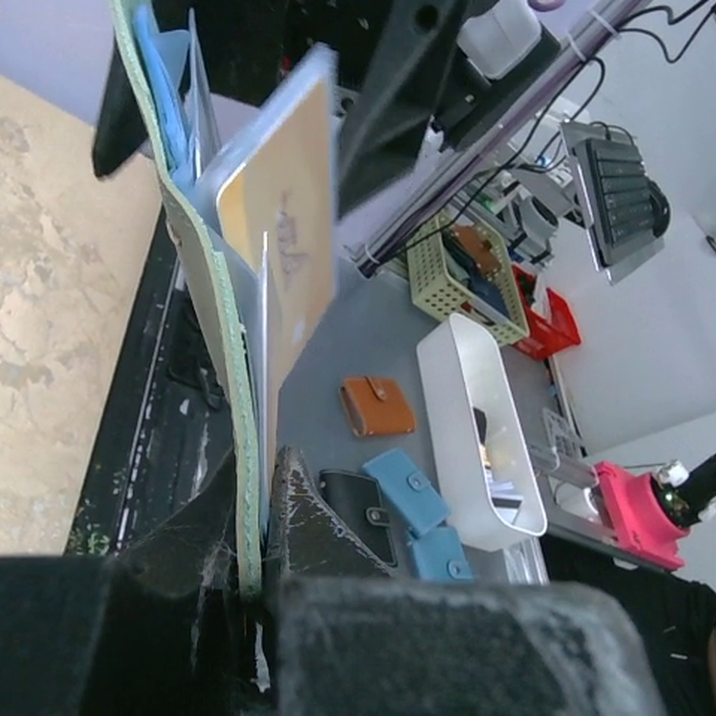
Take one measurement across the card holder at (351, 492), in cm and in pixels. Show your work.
Real span: about 10.1 cm
Edges: (333, 469), (392, 542)
Span in the image = sqrt((392 - 333)^2 + (542 - 469)^2) = 94 px
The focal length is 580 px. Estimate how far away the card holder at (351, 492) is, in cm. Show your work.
Depth = focal length * real span / span in the image = 580 * 10.1 / 94 = 62.3 cm
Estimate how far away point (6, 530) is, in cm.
43.9
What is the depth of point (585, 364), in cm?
299.7
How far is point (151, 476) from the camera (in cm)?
53.4
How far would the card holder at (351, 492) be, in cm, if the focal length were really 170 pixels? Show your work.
Depth = focal length * real span / span in the image = 170 * 10.1 / 94 = 18.3 cm
